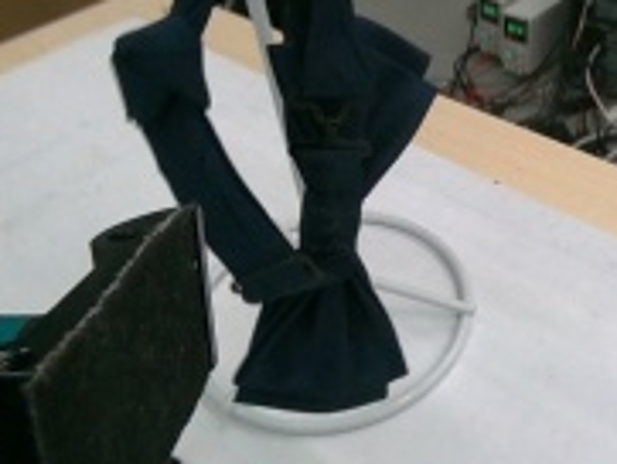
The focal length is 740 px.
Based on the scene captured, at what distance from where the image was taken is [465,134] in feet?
1.57

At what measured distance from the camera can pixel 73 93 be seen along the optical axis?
1.886 ft

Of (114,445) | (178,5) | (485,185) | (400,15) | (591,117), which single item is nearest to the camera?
(114,445)

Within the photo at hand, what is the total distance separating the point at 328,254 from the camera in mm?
201

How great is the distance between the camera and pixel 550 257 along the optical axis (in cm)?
35.9

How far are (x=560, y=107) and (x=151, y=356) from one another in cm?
162.2

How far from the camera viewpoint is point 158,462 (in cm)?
8.9

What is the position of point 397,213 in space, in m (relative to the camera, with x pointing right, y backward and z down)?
(0.050, -0.406, -0.010)

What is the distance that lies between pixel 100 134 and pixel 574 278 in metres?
0.33

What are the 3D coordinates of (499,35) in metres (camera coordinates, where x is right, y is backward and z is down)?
(0.458, -1.721, -0.471)

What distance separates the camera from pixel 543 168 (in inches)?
17.33

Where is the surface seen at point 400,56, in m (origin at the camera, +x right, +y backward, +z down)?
(0.026, -0.206, -0.049)

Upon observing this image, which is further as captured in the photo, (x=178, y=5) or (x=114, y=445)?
(x=178, y=5)

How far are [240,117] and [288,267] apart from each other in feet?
1.09

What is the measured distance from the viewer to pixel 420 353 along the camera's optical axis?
330mm

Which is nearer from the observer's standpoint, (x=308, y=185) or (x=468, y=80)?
(x=308, y=185)

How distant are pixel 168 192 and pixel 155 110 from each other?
11.23 inches

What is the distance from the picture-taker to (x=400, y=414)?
30.9 cm

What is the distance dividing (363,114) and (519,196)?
22.4 cm

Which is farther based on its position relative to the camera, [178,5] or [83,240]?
[83,240]

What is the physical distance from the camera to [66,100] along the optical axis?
22.33 inches

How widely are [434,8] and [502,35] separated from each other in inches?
15.45

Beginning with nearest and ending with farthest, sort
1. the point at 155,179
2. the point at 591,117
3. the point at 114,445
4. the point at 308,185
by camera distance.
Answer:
the point at 114,445 < the point at 308,185 < the point at 155,179 < the point at 591,117
